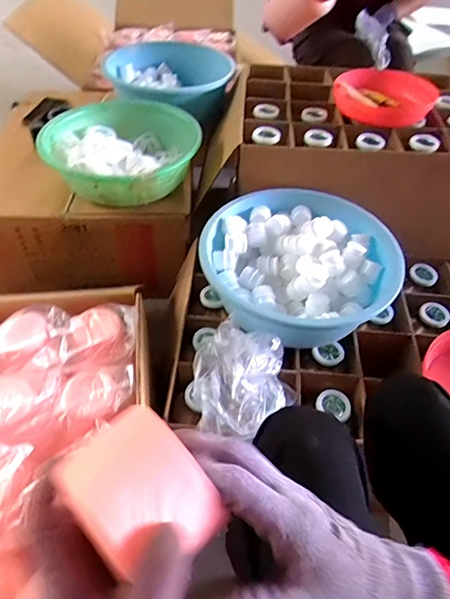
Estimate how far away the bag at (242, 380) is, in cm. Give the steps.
Opposite edges: (228, 319), (228, 435)
Actual size ~ 19.5 cm
Size in the image = 435 - 319 = 116 px
Focal length ~ 420 px
Depth = focal length * actual size / size in the image = 420 * 19.5 / 116 = 70.6 cm
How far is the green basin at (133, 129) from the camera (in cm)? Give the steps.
Opposite edges: (35, 143), (201, 143)
Actual size ~ 40.3 cm
Size in the image = 201 - 35 = 166 px
Depth = focal length * actual size / size in the image = 420 * 40.3 / 166 = 102.0 cm
